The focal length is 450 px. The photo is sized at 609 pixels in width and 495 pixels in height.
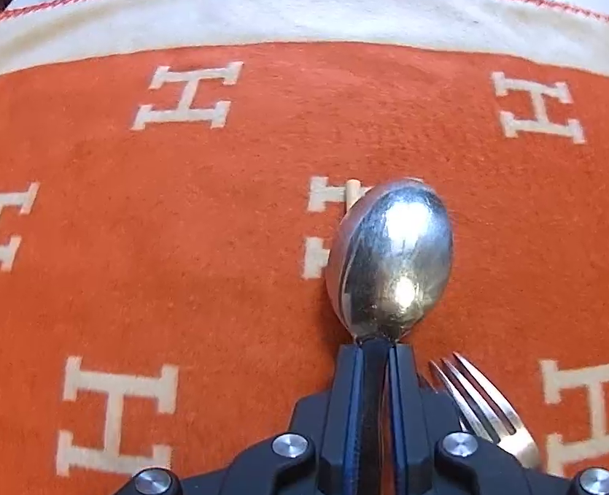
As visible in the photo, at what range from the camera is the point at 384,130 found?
0.627 ft

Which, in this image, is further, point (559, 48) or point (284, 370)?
point (559, 48)

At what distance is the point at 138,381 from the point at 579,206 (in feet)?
0.64

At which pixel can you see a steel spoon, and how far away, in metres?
(393, 258), 0.132 metres

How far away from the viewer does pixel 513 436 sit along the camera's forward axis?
4.76 inches

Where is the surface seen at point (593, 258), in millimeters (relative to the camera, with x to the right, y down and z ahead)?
(120, 5, 160)

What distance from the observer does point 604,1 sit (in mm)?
260

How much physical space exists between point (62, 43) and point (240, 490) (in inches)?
10.82

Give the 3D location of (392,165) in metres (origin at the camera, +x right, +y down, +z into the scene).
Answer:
(0.036, -0.034, 0.183)

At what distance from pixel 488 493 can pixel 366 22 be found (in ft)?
0.77

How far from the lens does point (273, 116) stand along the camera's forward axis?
0.643 feet

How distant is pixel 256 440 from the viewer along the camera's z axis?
0.450 feet

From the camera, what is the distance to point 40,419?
0.14 metres

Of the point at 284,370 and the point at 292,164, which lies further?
the point at 292,164

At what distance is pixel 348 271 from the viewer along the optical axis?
136mm

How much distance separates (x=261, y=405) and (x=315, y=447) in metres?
0.06

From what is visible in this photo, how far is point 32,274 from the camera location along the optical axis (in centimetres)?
16.5

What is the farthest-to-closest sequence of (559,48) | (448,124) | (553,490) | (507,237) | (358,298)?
(559,48) > (448,124) > (507,237) > (358,298) > (553,490)

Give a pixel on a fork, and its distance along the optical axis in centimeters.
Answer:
(488, 412), 12.9 centimeters
